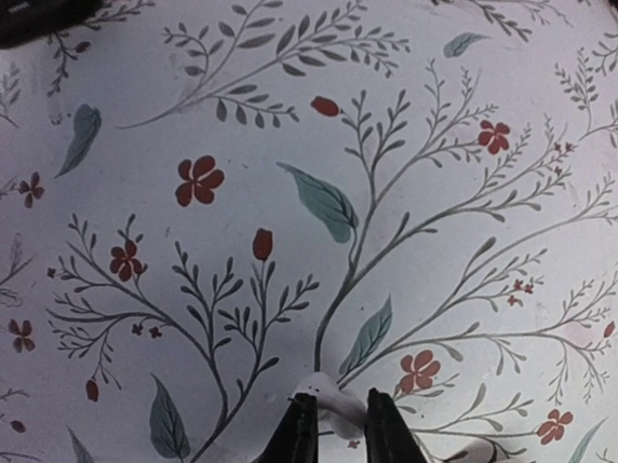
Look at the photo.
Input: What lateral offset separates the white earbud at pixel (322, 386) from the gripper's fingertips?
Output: left: 0.007 m
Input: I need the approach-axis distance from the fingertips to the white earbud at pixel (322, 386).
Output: 0.014 m
